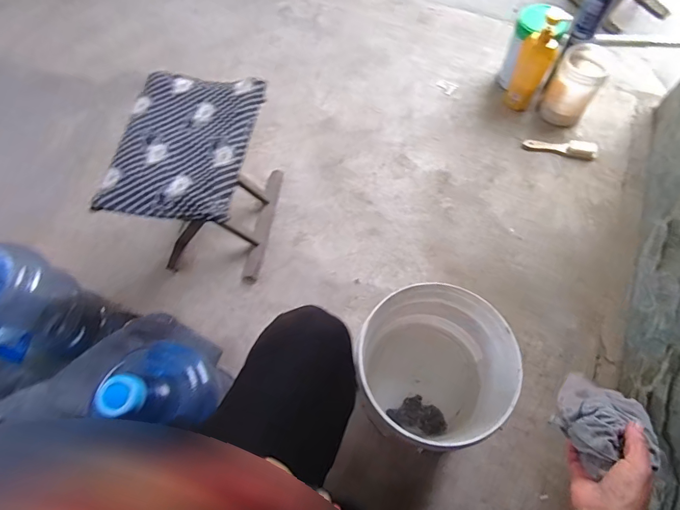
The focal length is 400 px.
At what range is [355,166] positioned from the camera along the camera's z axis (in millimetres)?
1125

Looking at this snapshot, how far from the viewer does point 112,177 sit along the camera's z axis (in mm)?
723

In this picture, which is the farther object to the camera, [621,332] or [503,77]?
[503,77]

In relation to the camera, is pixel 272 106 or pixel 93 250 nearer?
pixel 93 250

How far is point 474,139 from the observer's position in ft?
3.757

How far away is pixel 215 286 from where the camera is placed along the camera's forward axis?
3.200ft

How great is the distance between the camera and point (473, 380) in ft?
2.702

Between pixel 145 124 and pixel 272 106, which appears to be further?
pixel 272 106

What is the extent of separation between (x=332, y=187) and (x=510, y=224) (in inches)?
18.52

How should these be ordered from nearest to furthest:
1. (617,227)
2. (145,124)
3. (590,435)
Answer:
1. (590,435)
2. (145,124)
3. (617,227)

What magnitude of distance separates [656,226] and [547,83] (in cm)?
50.6

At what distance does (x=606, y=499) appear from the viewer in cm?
39.4

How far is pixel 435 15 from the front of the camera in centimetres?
138.4

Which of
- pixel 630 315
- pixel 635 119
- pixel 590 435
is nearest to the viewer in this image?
pixel 590 435

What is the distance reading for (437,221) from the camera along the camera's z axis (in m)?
1.044

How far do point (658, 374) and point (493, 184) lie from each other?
21.68 inches

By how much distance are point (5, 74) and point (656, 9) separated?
212.1cm

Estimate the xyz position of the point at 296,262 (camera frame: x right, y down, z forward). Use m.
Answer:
(-0.107, 0.018, 1.006)

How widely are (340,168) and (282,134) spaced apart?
19.9 centimetres

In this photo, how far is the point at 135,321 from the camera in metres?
0.902

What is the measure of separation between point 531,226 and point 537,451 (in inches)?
20.34

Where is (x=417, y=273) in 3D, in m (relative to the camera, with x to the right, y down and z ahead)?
(0.189, 0.044, 0.983)

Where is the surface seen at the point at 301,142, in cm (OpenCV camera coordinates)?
(-11.0, -32.3, 115.4)
